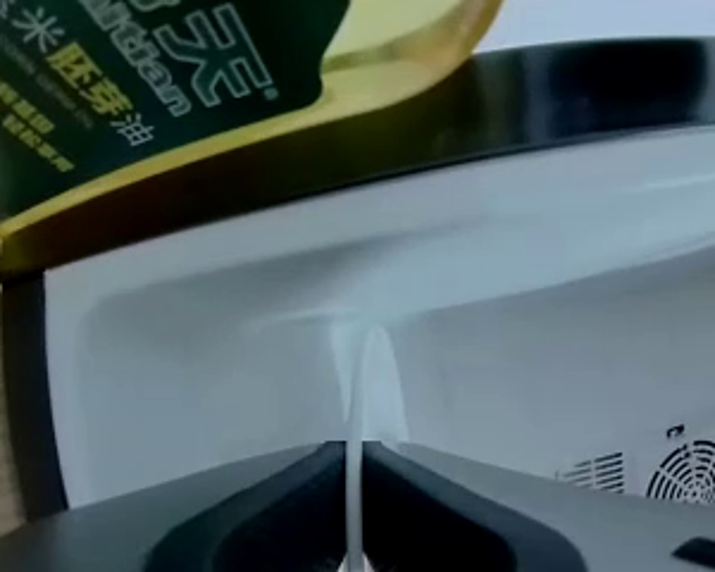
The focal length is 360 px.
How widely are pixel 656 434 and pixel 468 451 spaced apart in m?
0.14

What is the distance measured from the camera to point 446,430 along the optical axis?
23.2 centimetres

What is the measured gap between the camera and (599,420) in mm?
213

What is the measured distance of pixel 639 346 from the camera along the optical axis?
0.694 feet

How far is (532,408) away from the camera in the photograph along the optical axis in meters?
0.22

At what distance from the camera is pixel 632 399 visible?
0.686ft

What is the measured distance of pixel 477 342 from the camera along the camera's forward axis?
0.23 metres

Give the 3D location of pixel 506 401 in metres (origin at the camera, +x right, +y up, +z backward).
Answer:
(0.099, -0.077, -0.226)

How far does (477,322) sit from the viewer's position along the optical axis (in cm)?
23.3

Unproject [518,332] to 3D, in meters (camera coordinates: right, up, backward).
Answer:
(0.107, -0.031, -0.229)

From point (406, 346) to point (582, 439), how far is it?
138mm

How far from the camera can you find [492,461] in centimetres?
22.4

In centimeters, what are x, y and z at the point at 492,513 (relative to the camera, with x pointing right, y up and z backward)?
(2.9, -4.8, -6.7)

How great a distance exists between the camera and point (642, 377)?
20.9 cm
